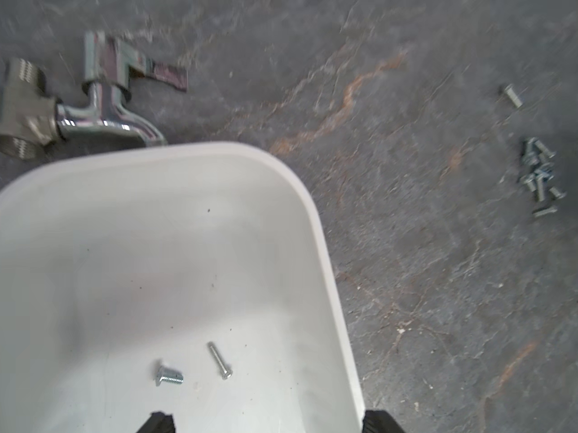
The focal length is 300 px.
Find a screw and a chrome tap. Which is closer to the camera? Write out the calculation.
Screw: at (213, 350), depth ~ 19.9 cm
Chrome tap: at (37, 122), depth ~ 17.7 cm
Comparison: 17.7 < 19.9
Answer: chrome tap
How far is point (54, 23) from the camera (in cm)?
20.8
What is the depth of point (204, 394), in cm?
19.6
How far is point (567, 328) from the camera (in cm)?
27.7
